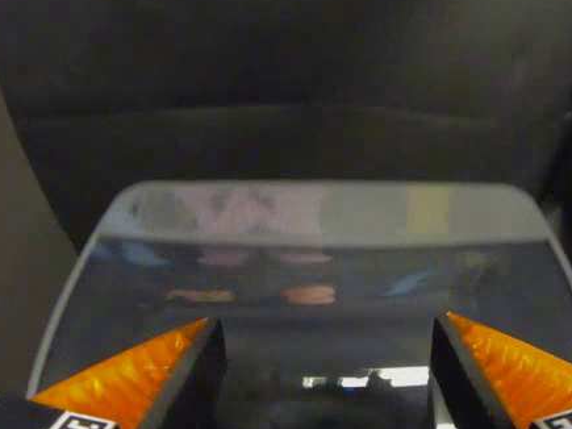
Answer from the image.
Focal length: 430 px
What's the z-distance of the spot at x=545, y=69 from the camera, in mm? Just the number.
526

i need the depth for the spot at x=541, y=24
I need it in mm. Just the number.
474

What's the depth to the spot at x=57, y=416, in mm? Just the number.
76

How far is the spot at x=541, y=24 to the spot at x=474, y=61, in mm? Just the number.
124

